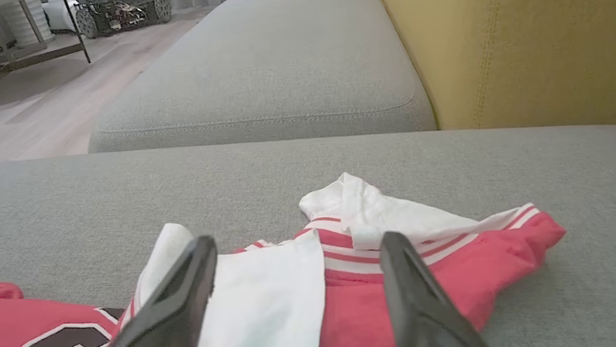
> I need the actual distance from pixel (83, 89) to pixel (394, 94), not the on-screen one. No need to be exact. Spell it out.
one hundred eighty-seven centimetres
> Find the depth of pixel (320, 6). No need to be exact. Spell it out.
one hundred nine centimetres
> Quick one: pixel (83, 89) nearer the lens than pixel (364, 314)? Yes or no?
no
